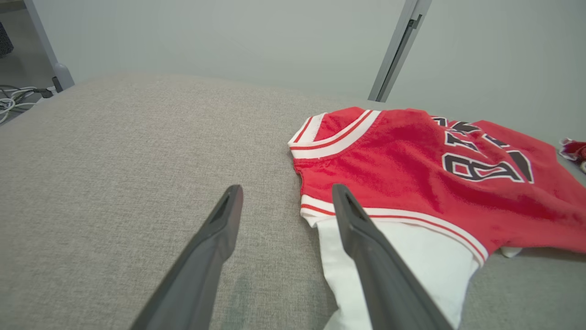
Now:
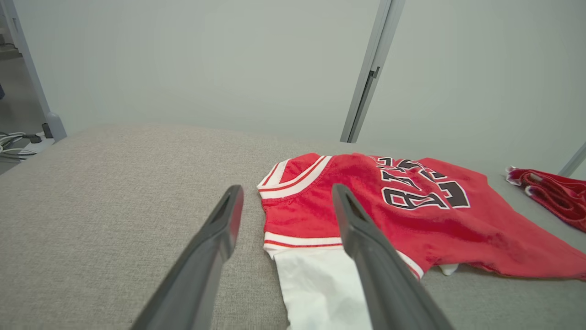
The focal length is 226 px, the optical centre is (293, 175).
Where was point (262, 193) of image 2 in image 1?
[293, 152]
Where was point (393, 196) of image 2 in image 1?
[455, 164]
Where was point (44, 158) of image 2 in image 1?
[47, 107]
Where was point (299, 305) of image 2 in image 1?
[344, 283]
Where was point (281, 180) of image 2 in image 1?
[316, 138]
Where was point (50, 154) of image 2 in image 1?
[54, 102]
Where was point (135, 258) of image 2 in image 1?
[149, 221]
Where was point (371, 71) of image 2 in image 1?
[411, 20]
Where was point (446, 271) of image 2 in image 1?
[507, 253]
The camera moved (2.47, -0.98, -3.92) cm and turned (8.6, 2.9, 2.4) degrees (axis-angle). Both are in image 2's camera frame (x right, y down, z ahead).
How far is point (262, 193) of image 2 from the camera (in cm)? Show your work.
Same point in image 1: (293, 152)
Lens distortion: small
Corrected for the turn = (293, 152) rotated by (-8.6, -2.9, -2.4) degrees = (281, 186)
Parallax in x = 281 - 262 = 19 px
Pixels from centre = 281 - 293 = -12 px
Depth = (focal length * move right - pixels from centre * move ahead) / parallax = (226 * 2.47 - (-12) * (-3.92)) / 19 = (558.22 - 47.04) / 19 = 511.18 / 19 = 26.9 cm
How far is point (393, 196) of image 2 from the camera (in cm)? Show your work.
Same point in image 1: (455, 164)
Lens distortion: small
Corrected for the turn = (455, 164) rotated by (-8.6, -2.9, -2.4) degrees = (439, 191)
Parallax in x = 439 - 393 = 46 px
Pixels from centre = 439 - 293 = 146 px
Depth = (focal length * move right - pixels from centre * move ahead) / parallax = (226 * 2.47 - 146 * (-3.92)) / 46 = (558.22 - (-572.32)) / 46 = 1130.54 / 46 = 24.6 cm
